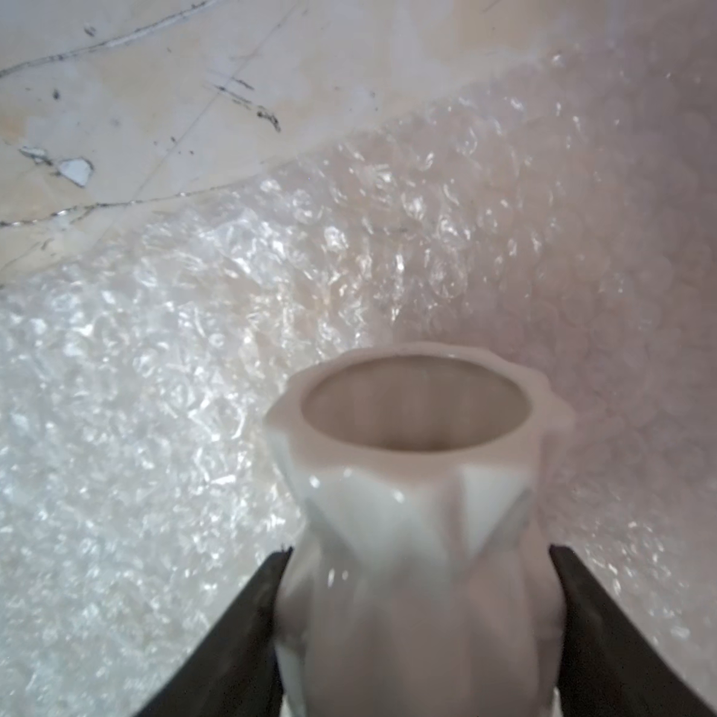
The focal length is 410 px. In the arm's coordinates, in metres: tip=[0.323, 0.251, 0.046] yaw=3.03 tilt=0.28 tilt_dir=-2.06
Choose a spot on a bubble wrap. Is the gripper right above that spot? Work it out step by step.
Bubble wrap: at (83, 439)
Going straight down, the gripper lands at: (405, 503)
Offset right in the image ≈ -0.091 m
Offset up in the image ≈ 0.023 m
Image right, in the arm's axes = (cos(yaw), sin(yaw)) = (cos(3.03), sin(3.03)) = (-0.994, 0.111)
Image up, in the arm's axes = (-sin(yaw), cos(yaw)) = (-0.111, -0.994)
Move = offset right × image right + offset up × image up = -0.091 × (-0.994, 0.111) + 0.023 × (-0.111, -0.994) = (0.088, -0.033) m
Goal = tip + move = (0.323, 0.251) + (0.088, -0.033) = (0.411, 0.218) m
Length of the move = √(0.088² + (-0.033)²) = 0.094 m
Lined up (within 0.02 m)? 0.094 ≥ 0.02, so no
